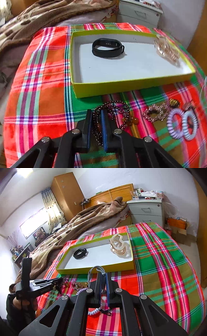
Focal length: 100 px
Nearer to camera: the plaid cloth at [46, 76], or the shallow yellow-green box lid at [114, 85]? The shallow yellow-green box lid
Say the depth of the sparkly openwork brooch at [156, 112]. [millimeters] 132 millimetres
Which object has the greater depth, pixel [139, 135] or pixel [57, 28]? Pixel [57, 28]
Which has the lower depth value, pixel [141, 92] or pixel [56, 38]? Pixel [141, 92]
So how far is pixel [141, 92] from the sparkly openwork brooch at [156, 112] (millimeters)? 42 millimetres
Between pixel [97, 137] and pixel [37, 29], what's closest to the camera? Pixel [97, 137]
